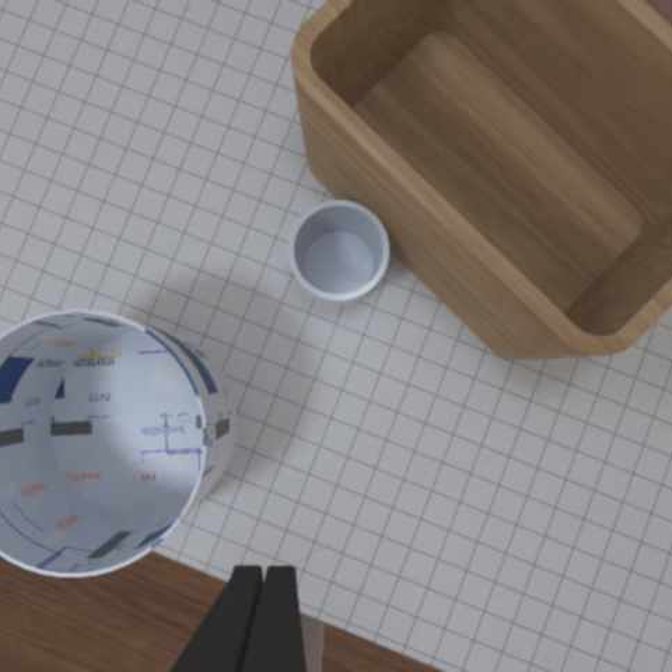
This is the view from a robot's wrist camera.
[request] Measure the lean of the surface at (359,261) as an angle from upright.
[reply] 90 deg
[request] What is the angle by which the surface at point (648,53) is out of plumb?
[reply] 0 deg
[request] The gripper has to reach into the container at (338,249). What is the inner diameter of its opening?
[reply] 4.7 cm
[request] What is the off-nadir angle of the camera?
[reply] 3 deg
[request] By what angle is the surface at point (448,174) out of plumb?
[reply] 90 deg
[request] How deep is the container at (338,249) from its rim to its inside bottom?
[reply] 4.5 cm
